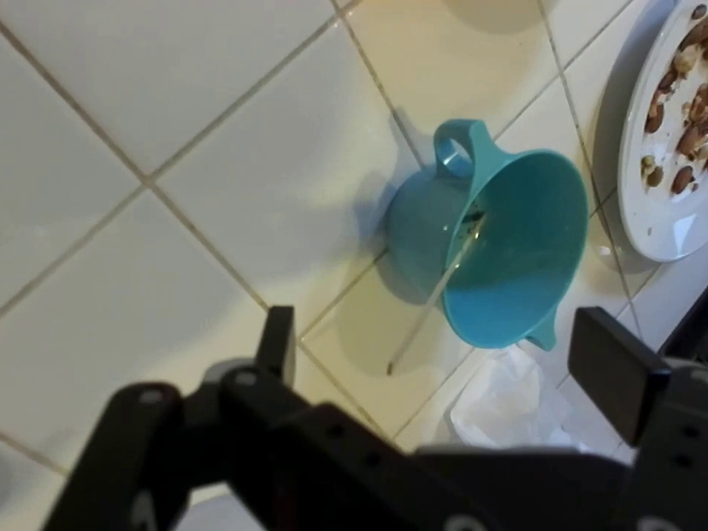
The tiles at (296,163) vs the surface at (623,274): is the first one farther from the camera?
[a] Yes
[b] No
b
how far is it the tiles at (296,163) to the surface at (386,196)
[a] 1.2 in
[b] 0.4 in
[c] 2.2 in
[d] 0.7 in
c
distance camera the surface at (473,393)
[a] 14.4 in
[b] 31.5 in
a
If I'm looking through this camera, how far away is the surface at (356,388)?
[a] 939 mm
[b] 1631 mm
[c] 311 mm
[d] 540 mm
c
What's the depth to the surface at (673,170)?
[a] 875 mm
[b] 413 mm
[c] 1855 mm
b
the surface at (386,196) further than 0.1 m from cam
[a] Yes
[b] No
a
